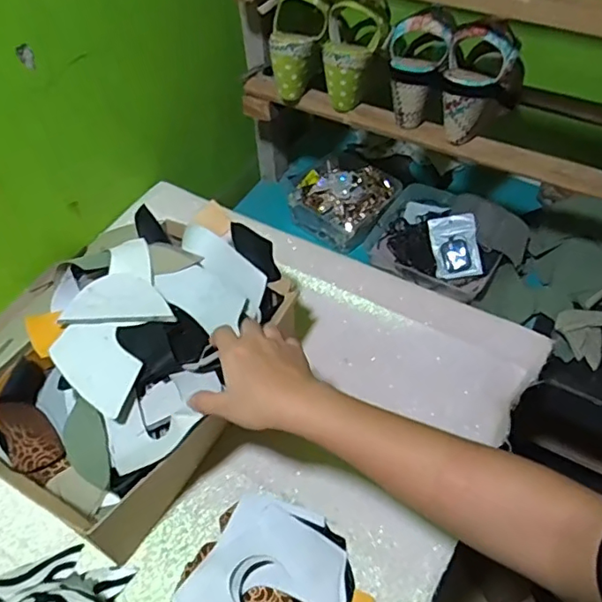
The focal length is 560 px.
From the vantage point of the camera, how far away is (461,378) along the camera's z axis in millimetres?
662

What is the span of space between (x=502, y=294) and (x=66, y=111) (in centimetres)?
65.6

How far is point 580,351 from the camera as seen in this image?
80.0 cm

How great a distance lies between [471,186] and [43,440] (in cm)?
85.0

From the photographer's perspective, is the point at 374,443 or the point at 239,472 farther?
the point at 239,472

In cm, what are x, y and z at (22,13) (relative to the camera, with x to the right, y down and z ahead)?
(-29.2, -30.1, 58.4)

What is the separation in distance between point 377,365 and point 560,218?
1.515ft

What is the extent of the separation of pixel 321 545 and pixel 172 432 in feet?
0.62

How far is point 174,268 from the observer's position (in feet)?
1.94

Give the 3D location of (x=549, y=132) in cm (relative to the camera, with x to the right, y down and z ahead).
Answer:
(40.6, -27.5, 91.2)

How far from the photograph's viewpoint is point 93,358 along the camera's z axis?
0.54 m

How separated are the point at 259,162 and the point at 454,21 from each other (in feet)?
1.50

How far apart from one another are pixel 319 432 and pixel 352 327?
305 millimetres

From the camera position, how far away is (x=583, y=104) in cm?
80.2

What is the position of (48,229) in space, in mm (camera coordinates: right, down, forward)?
(-324, -92, 715)

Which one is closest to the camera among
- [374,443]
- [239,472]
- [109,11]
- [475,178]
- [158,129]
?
[374,443]

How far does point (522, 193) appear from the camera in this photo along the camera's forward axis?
100.9 centimetres

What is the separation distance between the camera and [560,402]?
817mm

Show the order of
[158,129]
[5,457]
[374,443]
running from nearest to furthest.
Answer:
[374,443] < [5,457] < [158,129]

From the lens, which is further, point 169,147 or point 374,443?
point 169,147

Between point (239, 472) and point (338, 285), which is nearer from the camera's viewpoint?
point (239, 472)

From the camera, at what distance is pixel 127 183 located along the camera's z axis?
837mm

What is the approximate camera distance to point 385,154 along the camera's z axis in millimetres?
1105
